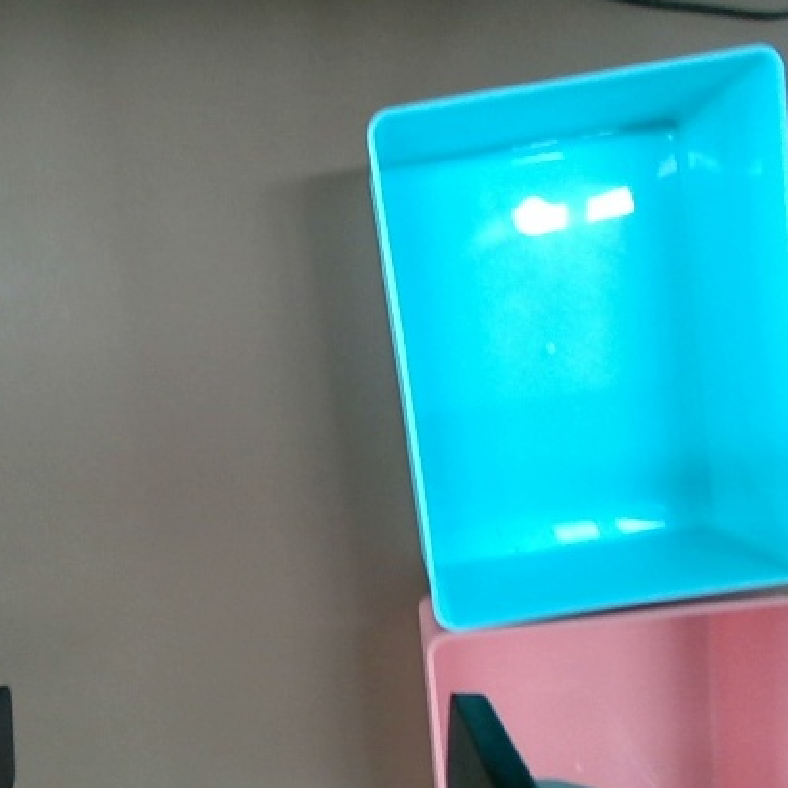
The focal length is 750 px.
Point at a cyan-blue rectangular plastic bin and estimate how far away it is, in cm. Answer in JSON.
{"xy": [585, 233], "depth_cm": 53.8}
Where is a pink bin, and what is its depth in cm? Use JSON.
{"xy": [671, 710], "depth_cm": 57.5}
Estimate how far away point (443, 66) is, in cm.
52.5
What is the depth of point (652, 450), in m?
0.56
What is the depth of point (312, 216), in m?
0.54
